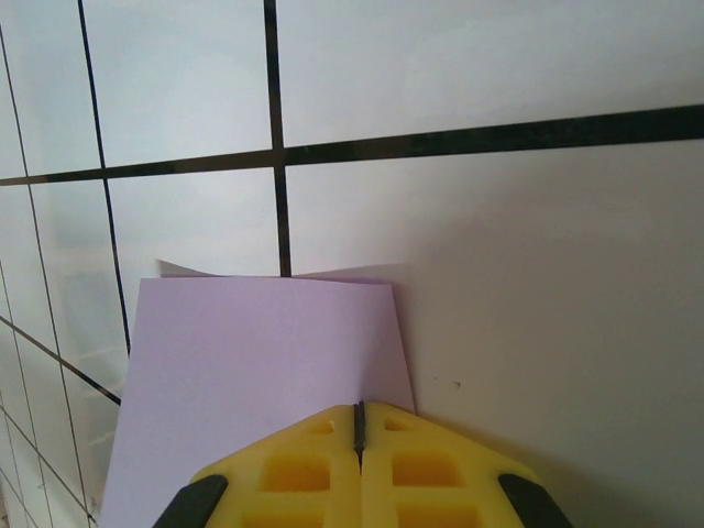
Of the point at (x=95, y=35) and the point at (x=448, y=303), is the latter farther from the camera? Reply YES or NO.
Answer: NO
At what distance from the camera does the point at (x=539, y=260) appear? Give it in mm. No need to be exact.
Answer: 66
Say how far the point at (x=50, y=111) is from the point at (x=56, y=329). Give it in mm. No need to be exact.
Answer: 119
